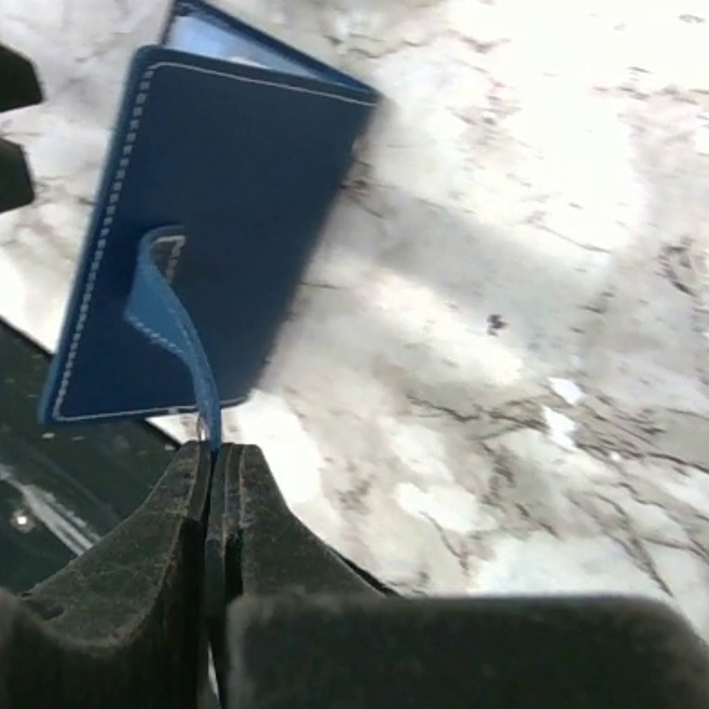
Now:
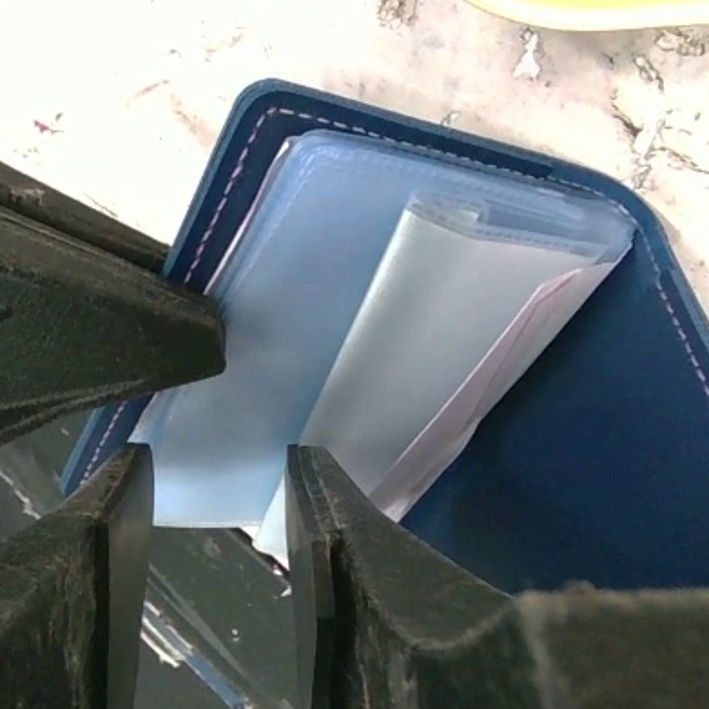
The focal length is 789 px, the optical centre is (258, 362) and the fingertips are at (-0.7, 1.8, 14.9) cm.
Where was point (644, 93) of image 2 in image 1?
[338, 19]
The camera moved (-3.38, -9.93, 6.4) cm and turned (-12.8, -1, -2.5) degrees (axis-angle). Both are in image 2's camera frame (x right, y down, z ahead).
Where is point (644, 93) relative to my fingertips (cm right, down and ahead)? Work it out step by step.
Same point in image 1: (338, 19)
Lens distortion: small
Corrected for the turn = (338, 19) rotated by (12.8, 1, 2.5) degrees = (385, -214)
Parallax in y = -214 - 93 = -307 px
Pixels from centre = -214 - 362 = -576 px
Depth = (focal length * move down - pixels from centre * move ahead) / parallax = (789 * (-9.93) - (-576) * 6.4) / (-307) = (-7834.77 - (-3686.4)) / (-307) = -4148.37 / (-307) = 13.5 cm
Right of the camera = (x - centre x) * depth / focal length = (644 - 258) * 13.5 / 789 = 6.6 cm
Down from the camera = (y - centre y) * depth / focal length = (93 - 362) * 13.5 / 789 = -4.6 cm
Offset = (right, down, depth) - fingertips = (6.6, -4.6, 13.5) - (-0.7, 1.8, 14.9) = (7.3, -6.4, -1.4) cm
Would the fingertips close on that exact spot? no
